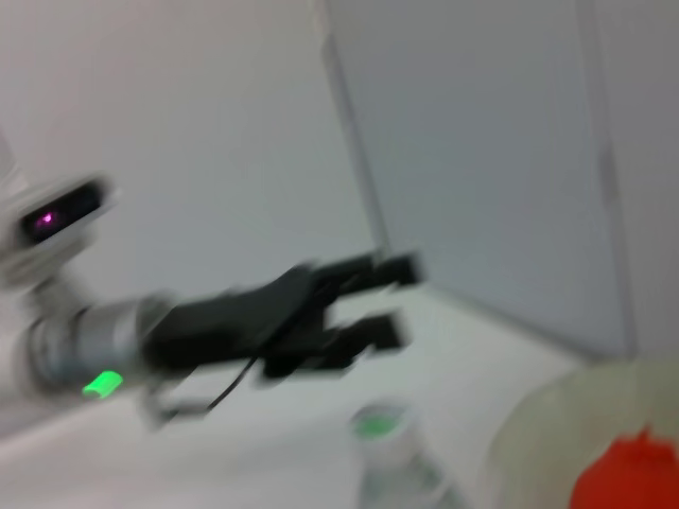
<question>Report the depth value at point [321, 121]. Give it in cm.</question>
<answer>83.7 centimeters</answer>
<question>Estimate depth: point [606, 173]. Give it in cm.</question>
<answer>49.6 centimeters</answer>
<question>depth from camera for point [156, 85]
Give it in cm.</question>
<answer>74.6 centimeters</answer>
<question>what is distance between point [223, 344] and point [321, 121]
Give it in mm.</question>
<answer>513 millimeters</answer>
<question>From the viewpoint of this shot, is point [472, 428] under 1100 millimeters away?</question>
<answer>yep</answer>
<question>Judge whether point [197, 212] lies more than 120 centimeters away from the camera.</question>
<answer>nope</answer>
